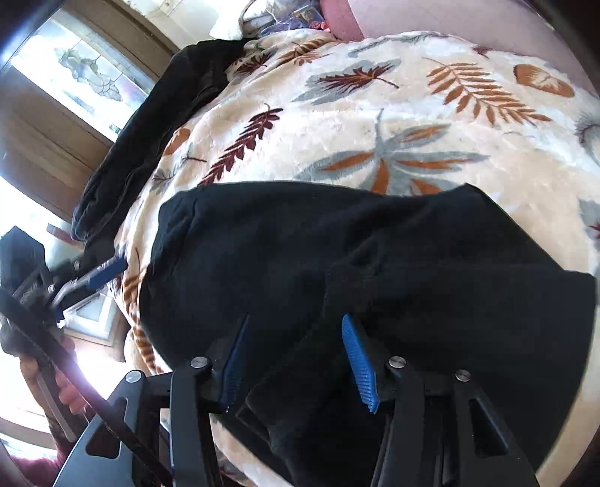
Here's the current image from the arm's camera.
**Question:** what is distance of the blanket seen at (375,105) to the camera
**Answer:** 19.6 cm

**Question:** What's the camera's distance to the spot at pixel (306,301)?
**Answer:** 12.8 cm

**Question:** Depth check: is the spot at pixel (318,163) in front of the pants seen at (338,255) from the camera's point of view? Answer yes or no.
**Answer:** No

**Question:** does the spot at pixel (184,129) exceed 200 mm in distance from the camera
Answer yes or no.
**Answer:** Yes

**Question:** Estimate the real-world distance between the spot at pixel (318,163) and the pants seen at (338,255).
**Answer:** 10.8 cm

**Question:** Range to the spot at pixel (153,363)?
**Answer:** 22.3 cm

